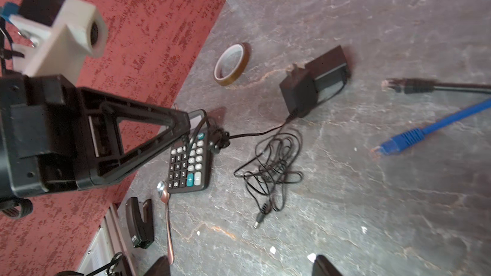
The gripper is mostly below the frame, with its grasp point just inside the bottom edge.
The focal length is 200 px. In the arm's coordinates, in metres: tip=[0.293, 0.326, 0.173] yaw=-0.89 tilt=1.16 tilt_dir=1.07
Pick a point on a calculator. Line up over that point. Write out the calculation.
Calculator: at (188, 174)
Going straight down, the gripper lands at: (342, 273)
Offset right in the image ≈ -0.229 m
Offset up in the image ≈ 0.159 m
Image right, in the arm's axes = (cos(yaw), sin(yaw)) = (cos(-0.89), sin(-0.89)) = (0.629, -0.777)
Image up, in the arm's axes = (-sin(yaw), cos(yaw)) = (0.777, 0.629)
Move = offset right * image right + offset up * image up = -0.229 * (0.629, -0.777) + 0.159 * (0.777, 0.629) = (-0.020, 0.278) m
Target = tip + move = (0.293, 0.326) + (-0.020, 0.278) = (0.273, 0.604) m
Distance to move = sqrt((-0.020)^2 + 0.278^2) = 0.279 m
Lined up before the move (within 0.02 m)? 0.279 >= 0.02, so no
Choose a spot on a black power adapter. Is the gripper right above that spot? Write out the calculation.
Black power adapter: at (327, 71)
Going straight down, the gripper lands at: (342, 273)
Offset right in the image ≈ 0.046 m (as if seen from straight overhead; perspective puts the point's pixel left of the landing spot)
Offset up in the image ≈ 0.209 m
Image right, in the arm's axes = (cos(yaw), sin(yaw)) = (cos(-0.89), sin(-0.89)) = (0.629, -0.777)
Image up, in the arm's axes = (-sin(yaw), cos(yaw)) = (0.777, 0.629)
Move = offset right * image right + offset up * image up = 0.046 * (0.629, -0.777) + 0.209 * (0.777, 0.629) = (0.191, 0.096) m
Target = tip + move = (0.293, 0.326) + (0.191, 0.096) = (0.484, 0.422) m
Distance to move = sqrt(0.191^2 + 0.096^2) = 0.214 m
Lined up (within 0.02 m)? 0.214 >= 0.02, so no
